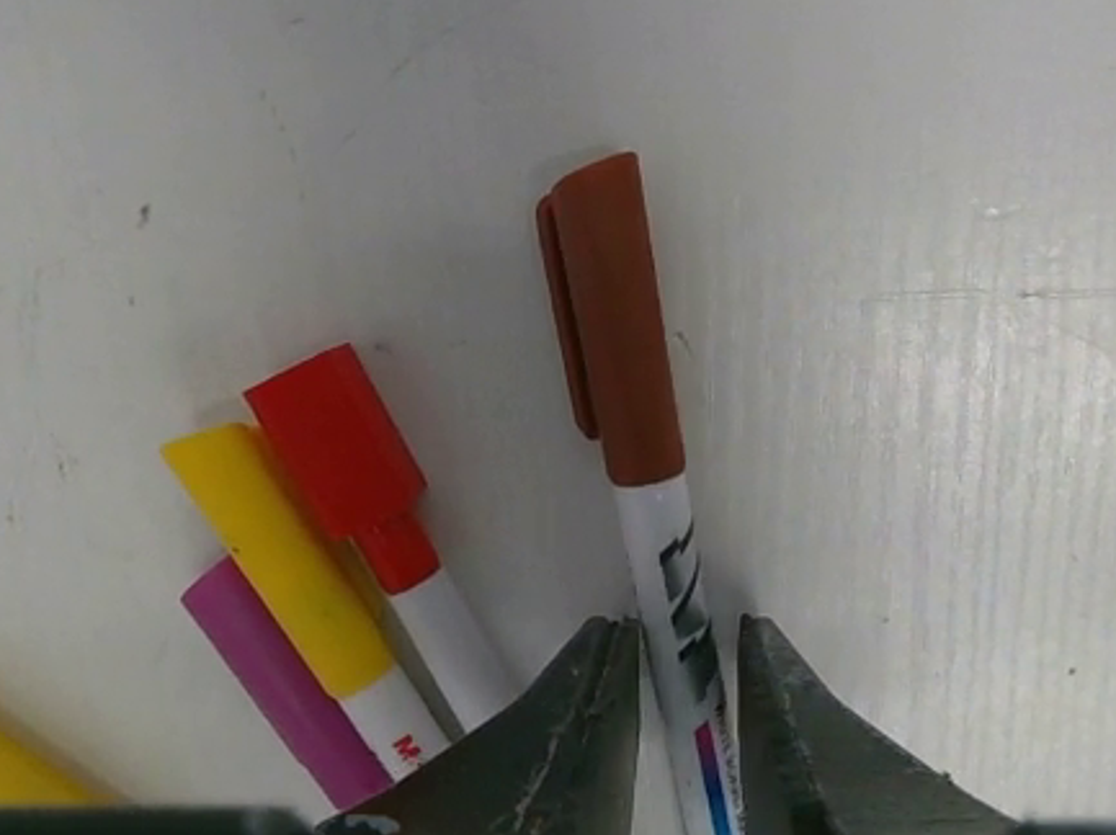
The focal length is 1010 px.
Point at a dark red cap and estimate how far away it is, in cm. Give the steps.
Pixel: (338, 447)
Opposite edges: (294, 367), (413, 581)
Size in pixels = √((413 − 294)² + (581 − 367)²) = 245 px
Physical size ≈ 3.3 cm
Distance = focal length × physical size / size in pixels = 1010 × 3.3 / 245 = 13.6 cm
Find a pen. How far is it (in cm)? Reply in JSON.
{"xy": [591, 220], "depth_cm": 12.6}
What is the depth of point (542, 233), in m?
0.133
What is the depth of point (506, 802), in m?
0.080
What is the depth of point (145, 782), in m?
0.161
